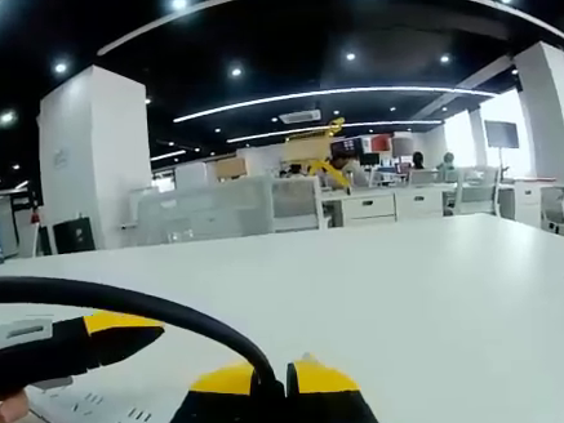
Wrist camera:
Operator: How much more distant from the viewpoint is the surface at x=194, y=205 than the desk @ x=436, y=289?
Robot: 0.54 m
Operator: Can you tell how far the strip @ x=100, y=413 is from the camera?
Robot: 0.11 m
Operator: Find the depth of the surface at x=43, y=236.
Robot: 2.34 m
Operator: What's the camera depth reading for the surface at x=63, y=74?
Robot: 2.12 m
